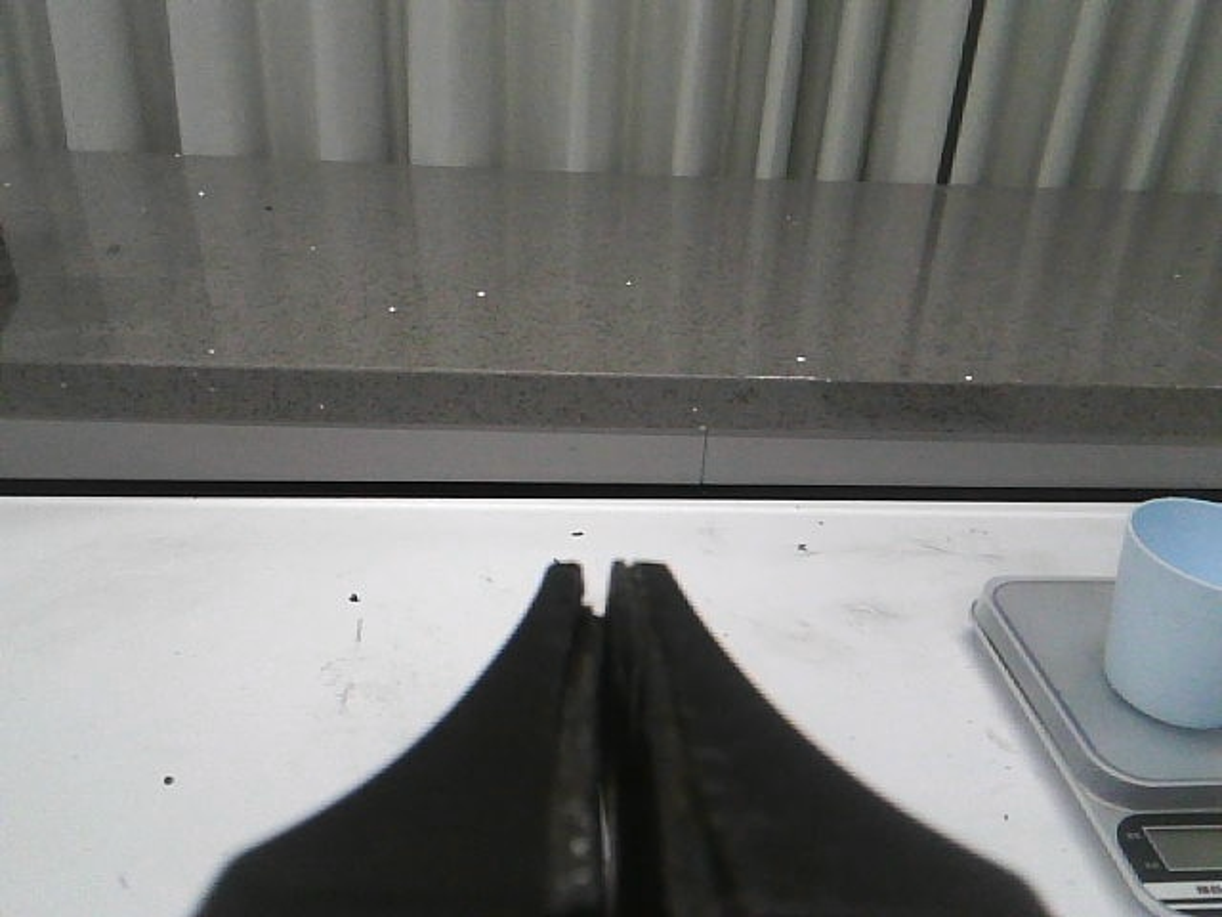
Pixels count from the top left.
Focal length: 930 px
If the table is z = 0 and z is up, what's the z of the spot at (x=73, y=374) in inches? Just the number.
3.4

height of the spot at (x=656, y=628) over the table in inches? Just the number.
10.8

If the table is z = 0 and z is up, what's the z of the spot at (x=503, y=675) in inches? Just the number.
10.9

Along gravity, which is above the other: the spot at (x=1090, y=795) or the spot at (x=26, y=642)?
spot at (x=1090, y=795)

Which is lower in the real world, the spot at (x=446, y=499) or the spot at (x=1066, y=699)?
spot at (x=446, y=499)

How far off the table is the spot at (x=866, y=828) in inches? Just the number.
11.3

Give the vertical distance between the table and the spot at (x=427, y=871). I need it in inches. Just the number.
11.4

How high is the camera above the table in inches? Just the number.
13.4

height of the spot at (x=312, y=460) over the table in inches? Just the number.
1.0

